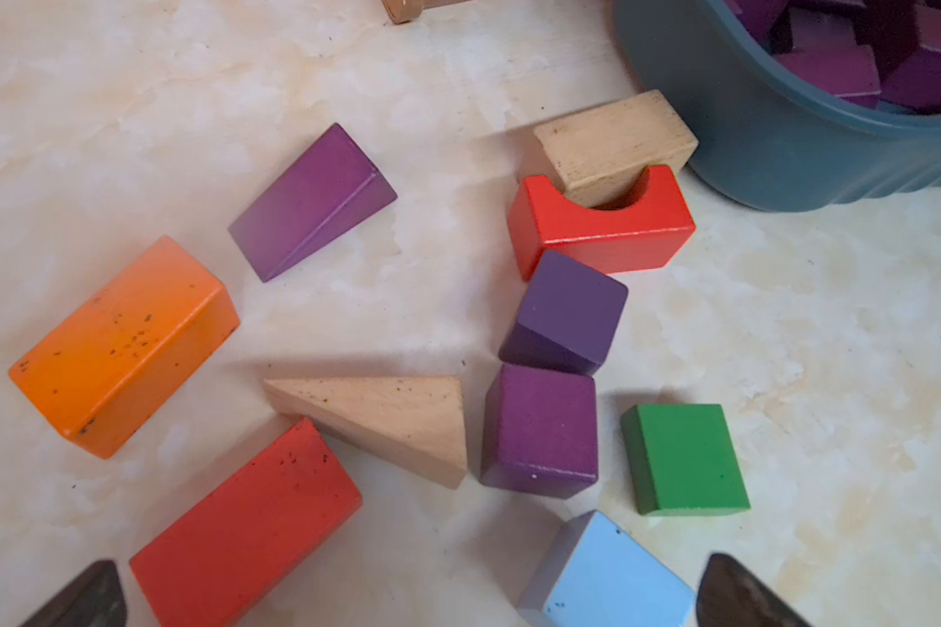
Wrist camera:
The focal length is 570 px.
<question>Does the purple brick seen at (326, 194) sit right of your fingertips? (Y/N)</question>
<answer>N</answer>
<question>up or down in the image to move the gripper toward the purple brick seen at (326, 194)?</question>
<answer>up</answer>
